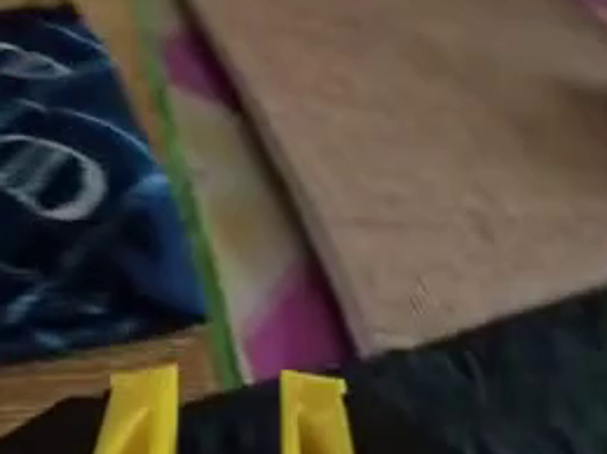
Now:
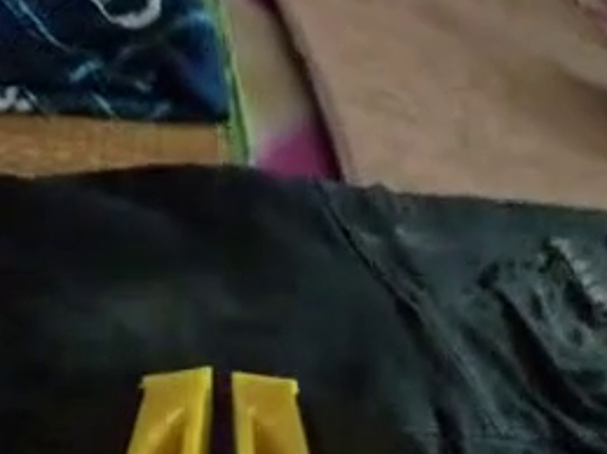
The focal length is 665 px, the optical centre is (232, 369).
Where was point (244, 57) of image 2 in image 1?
[215, 191]
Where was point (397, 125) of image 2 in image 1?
[404, 239]
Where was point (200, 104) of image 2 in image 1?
[168, 310]
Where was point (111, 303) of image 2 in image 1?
out of view
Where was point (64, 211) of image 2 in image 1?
out of view
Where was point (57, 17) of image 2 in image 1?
out of view
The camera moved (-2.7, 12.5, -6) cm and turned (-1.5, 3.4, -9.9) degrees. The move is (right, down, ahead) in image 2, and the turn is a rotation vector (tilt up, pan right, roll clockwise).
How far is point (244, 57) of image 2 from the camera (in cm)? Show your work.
In image 1: (215, 191)
Lens distortion: too large to triangulate
Estimated depth ≈ 54.5 cm
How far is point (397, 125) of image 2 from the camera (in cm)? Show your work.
In image 1: (404, 239)
Lens distortion: too large to triangulate
Estimated depth ≈ 54.7 cm
